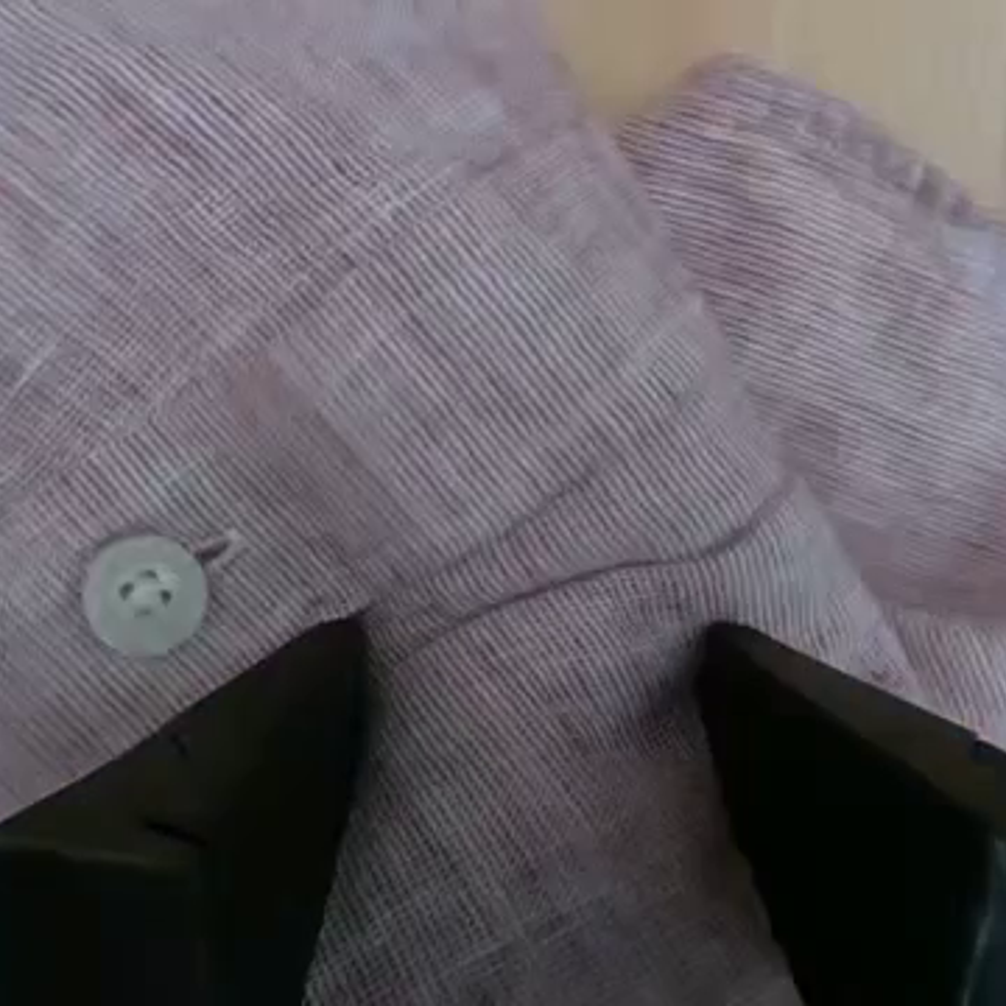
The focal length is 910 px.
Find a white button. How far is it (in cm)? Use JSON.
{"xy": [143, 577], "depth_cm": 10.7}
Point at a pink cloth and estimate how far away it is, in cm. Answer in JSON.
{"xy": [194, 269], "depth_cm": 10.6}
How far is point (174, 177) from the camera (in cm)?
10.5
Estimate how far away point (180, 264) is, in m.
0.106
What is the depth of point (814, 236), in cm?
12.1
